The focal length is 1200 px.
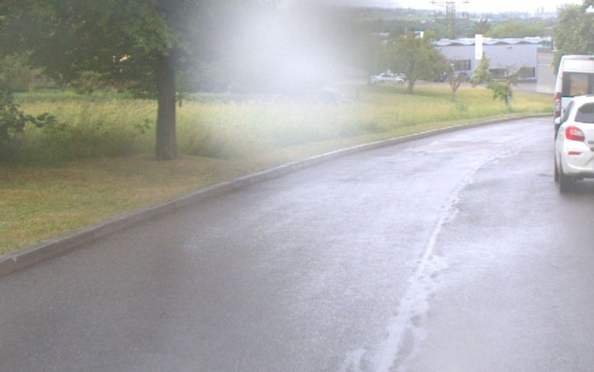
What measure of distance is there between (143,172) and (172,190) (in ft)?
7.72

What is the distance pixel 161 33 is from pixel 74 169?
9.93 ft

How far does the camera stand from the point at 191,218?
48.1 ft

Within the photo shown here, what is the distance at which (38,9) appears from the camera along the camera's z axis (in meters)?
17.9

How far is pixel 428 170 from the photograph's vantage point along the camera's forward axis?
23024mm

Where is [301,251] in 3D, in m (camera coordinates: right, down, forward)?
(0.05, 0.59, 11.56)

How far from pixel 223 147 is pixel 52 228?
1023cm

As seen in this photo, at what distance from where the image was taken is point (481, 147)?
31792 millimetres

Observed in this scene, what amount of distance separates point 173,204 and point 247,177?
4391mm

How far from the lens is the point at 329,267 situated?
10.6m

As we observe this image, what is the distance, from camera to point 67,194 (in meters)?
15.9

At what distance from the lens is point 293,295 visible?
9.24 meters

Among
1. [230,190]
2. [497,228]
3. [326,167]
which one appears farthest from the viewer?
[326,167]

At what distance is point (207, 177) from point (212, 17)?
3363 mm

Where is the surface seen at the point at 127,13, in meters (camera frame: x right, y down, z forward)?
(-2.66, -2.61, 19.30)

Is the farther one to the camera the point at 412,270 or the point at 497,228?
the point at 497,228

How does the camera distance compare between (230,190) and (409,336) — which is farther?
(230,190)

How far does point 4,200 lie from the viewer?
15.0m

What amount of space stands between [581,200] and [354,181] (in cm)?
398

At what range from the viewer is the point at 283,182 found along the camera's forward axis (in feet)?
65.4

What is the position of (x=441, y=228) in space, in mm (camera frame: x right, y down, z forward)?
(1612, 461, 13367)

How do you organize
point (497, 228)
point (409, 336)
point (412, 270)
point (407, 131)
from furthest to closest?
point (407, 131)
point (497, 228)
point (412, 270)
point (409, 336)
